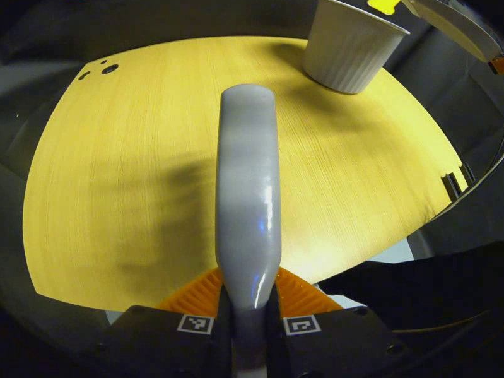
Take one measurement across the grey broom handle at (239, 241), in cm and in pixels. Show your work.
Physical size ≈ 3.5 cm
Edges: (216, 241), (281, 241)
Apparent size = 281 − 216 = 65 px
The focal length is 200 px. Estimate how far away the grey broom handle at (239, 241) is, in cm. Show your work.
Depth = focal length × physical size / apparent size = 200 × 3.5 / 65 = 10.8 cm
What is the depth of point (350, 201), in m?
0.279
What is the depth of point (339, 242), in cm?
24.7
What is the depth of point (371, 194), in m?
0.288
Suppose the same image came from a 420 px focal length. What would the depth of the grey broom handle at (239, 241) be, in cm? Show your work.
Depth = focal length × physical size / apparent size = 420 × 3.5 / 65 = 22.6 cm
